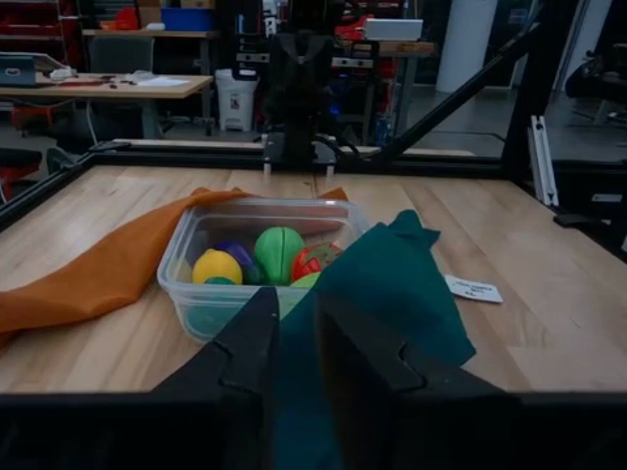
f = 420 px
Which of the teal cloth near (382,276) or the orange cloth near (82,291) is nearest the gripper's fingertips?
Answer: The teal cloth
